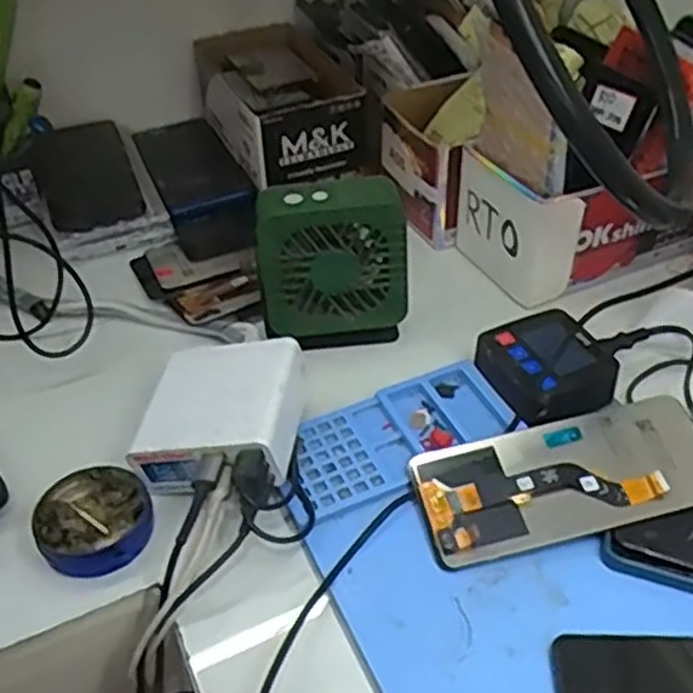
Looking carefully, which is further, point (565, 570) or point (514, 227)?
point (514, 227)

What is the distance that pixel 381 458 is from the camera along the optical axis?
18.54 inches

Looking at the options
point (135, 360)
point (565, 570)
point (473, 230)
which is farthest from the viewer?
point (473, 230)

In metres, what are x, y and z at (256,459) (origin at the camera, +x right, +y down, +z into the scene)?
(-0.048, 0.060, 0.424)

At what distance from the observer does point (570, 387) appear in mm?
481

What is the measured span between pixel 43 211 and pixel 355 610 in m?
0.455

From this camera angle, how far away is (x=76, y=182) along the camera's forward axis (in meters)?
0.672

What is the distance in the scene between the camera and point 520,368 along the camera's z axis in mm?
490

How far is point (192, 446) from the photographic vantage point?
437 millimetres

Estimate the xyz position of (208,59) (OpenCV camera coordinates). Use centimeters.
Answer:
(-13.0, -27.1, 75.7)

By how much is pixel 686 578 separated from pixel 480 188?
30.9 centimetres

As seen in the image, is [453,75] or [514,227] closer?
[514,227]

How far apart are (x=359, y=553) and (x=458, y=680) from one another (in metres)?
0.082

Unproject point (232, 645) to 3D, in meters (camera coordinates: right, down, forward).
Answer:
(-0.058, 0.151, 0.406)

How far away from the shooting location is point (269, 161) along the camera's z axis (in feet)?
2.117

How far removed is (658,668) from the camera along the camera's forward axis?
2.037 ft

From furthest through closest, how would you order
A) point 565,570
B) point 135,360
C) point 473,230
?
point 473,230 > point 135,360 > point 565,570

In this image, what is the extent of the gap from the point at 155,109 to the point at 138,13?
11.5 cm

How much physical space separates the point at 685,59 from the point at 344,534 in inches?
15.63

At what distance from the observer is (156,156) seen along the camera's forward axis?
736 mm

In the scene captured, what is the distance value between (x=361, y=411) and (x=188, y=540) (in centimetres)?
14.0

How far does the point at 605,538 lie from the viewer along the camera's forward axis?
0.424 m

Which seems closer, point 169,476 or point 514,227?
point 169,476
